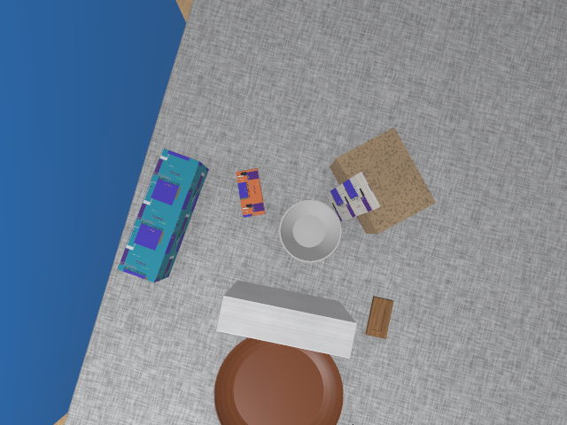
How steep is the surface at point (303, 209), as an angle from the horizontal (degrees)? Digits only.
52
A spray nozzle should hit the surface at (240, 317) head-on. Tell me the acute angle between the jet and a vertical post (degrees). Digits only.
0
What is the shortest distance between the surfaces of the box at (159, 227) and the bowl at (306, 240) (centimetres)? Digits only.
14.4
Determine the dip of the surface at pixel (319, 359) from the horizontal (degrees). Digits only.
24
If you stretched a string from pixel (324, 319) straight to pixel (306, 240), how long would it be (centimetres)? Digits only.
18.9
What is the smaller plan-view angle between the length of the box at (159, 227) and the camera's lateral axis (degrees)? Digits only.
70
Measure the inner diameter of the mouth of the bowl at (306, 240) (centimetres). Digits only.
9.6
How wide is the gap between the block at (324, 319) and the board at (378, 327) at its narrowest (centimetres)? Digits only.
5.3
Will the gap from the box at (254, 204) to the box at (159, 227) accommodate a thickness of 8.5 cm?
Nope
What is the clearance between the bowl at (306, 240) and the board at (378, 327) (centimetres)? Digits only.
10.4
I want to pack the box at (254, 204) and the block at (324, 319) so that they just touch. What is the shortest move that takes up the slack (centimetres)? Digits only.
10.5
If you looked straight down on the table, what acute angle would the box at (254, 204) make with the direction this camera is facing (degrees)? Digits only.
14
